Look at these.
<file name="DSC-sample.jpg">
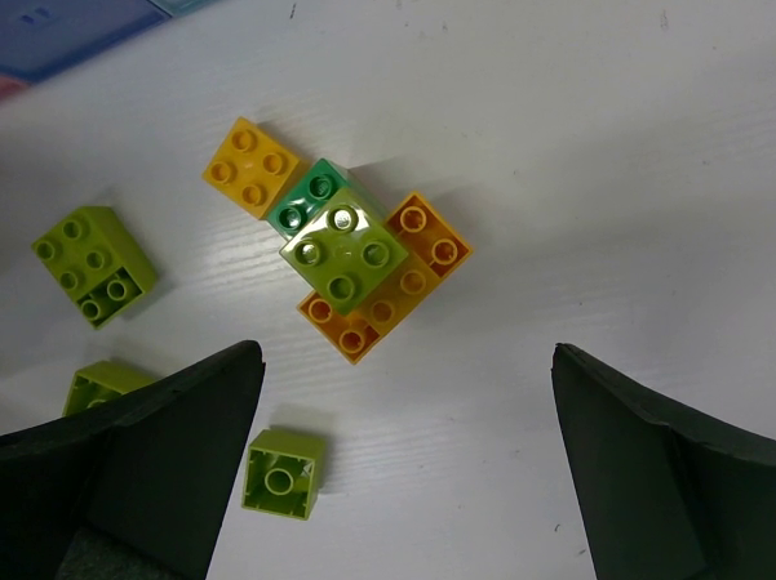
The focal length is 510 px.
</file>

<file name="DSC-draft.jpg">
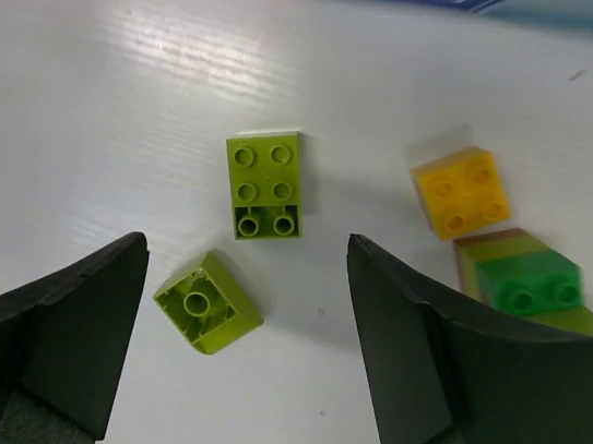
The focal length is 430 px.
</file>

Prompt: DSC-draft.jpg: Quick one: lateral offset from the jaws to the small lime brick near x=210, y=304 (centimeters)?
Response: left: 1.9 centimeters

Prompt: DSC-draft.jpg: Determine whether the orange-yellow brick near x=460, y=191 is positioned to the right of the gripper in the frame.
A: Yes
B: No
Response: A: Yes

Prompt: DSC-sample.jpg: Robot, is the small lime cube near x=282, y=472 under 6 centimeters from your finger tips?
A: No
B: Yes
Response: A: No

